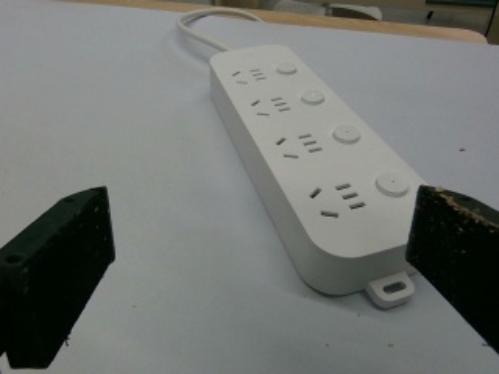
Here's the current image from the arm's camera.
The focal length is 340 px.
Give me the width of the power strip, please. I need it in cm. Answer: 7.2 centimeters.
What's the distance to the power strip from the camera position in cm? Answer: 16.4 centimeters.
